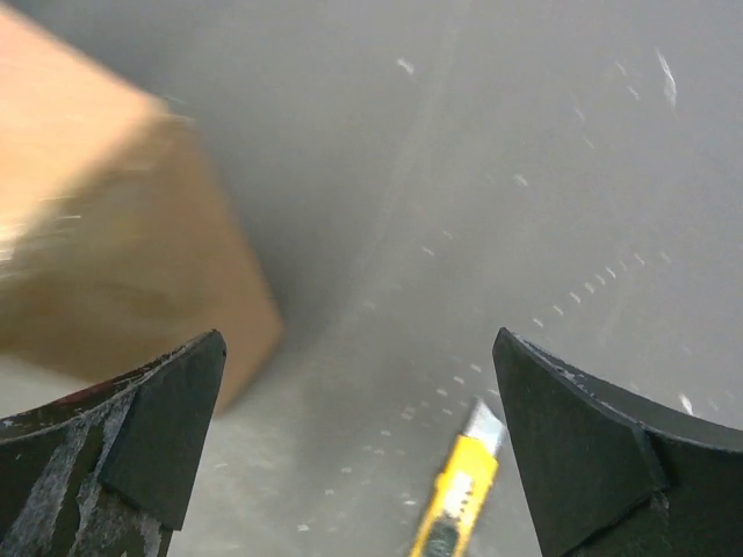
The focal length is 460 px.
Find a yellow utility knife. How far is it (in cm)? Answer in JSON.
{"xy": [466, 480], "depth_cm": 24.2}
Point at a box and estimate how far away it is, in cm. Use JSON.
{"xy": [128, 260], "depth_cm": 11.9}
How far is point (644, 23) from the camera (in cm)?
32.3
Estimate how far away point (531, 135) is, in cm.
29.9
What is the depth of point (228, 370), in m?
0.226
